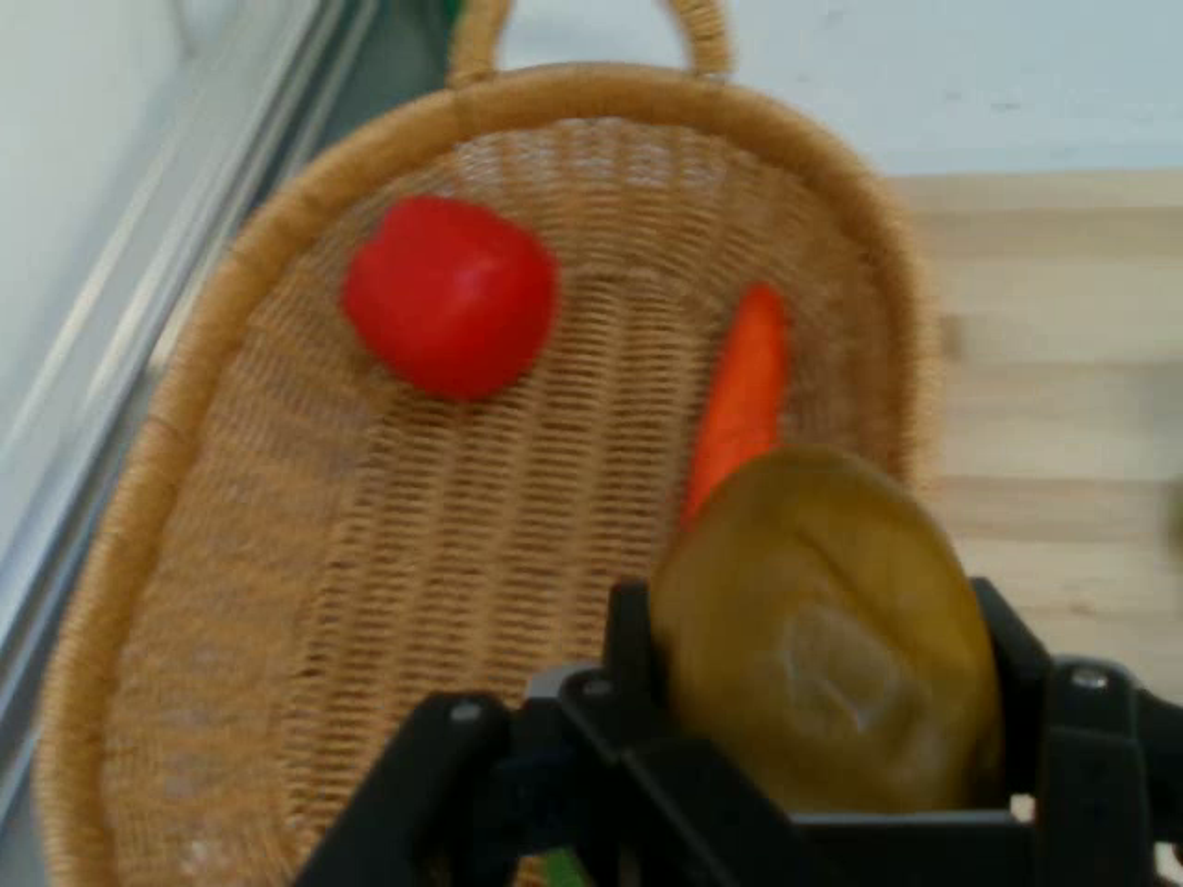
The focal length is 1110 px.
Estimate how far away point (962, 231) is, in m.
0.440
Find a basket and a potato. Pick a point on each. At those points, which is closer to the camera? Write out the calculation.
Basket: at (280, 610), depth ≈ 41.1 cm
Potato: at (823, 638), depth ≈ 14.4 cm
Comparison: 14.4 < 41.1
Answer: potato
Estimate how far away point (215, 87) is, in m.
0.599
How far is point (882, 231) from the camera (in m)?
0.364
